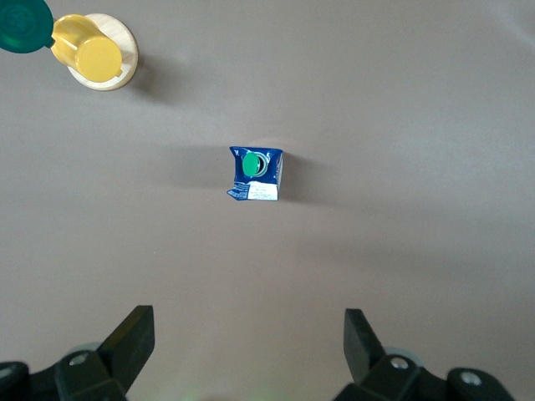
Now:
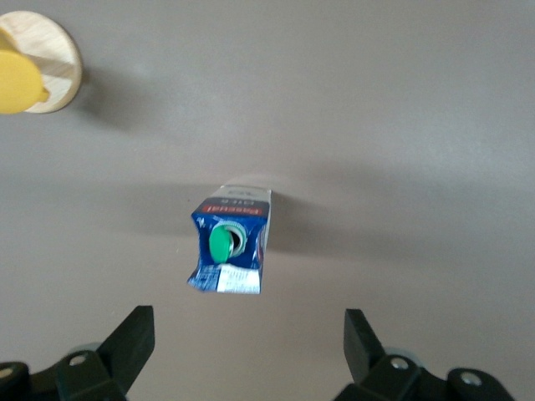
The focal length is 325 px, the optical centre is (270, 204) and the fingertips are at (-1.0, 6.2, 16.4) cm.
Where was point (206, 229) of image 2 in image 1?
[239, 157]
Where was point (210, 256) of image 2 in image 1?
[243, 173]
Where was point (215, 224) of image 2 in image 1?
[246, 152]
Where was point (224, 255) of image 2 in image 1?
[254, 170]
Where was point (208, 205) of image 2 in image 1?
[239, 145]
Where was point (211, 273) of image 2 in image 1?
[243, 187]
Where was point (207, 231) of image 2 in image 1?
[241, 159]
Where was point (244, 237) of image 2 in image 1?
[266, 163]
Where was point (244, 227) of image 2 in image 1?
[266, 156]
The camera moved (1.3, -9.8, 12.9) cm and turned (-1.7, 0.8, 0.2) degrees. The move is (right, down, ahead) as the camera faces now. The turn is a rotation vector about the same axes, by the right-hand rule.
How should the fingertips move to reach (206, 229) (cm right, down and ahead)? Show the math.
In image 1: (239, 157)
Lens distortion: small
With the camera's turn undone = (239, 157) rotated by (1.7, -0.8, -0.2) degrees = (234, 147)
Parallax in y = 147 - 229 = -82 px
Pixels from centre = 147 - 204 = -57 px
Depth = (focal length * move down - pixels from centre * move ahead) / parallax = (325 * (-9.8) - (-57) * 12.9) / (-82) = (-3185 - (-735.3)) / (-82) = -2449.7 / (-82) = 29.9 cm
Right of the camera = (x - centre x) * depth / focal length = (206 - 270) * 29.9 / 325 = -5.9 cm
Down from the camera = (y - centre y) * depth / focal length = (229 - 204) * 29.9 / 325 = 2.3 cm
From the fingertips = (right, down, depth) - fingertips = (-5.9, 2.3, 29.9) - (-1.0, 6.2, 16.4) = (-4.9, -3.9, 13.5) cm
Would the fingertips close on that exact spot? no
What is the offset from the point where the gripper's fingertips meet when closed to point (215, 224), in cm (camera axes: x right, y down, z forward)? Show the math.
In image 1: (246, 152)
Lens distortion: small
With the camera's turn undone = (246, 152) rotated by (1.7, -0.8, -0.2) degrees = (241, 142)
Parallax in y = 142 - 224 = -82 px
Pixels from centre = 142 - 204 = -62 px
Depth = (focal length * move down - pixels from centre * move ahead) / parallax = (325 * (-9.8) - (-62) * 12.9) / (-82) = (-3185 - (-799.8)) / (-82) = -2385.2 / (-82) = 29.1 cm
Right of the camera = (x - centre x) * depth / focal length = (215 - 270) * 29.1 / 325 = -4.9 cm
Down from the camera = (y - centre y) * depth / focal length = (224 - 204) * 29.1 / 325 = 1.8 cm
From the fingertips = (right, down, depth) - fingertips = (-4.9, 1.8, 29.1) - (-1.0, 6.2, 16.4) = (-3.9, -4.4, 12.7) cm
Would the fingertips close on that exact spot? no
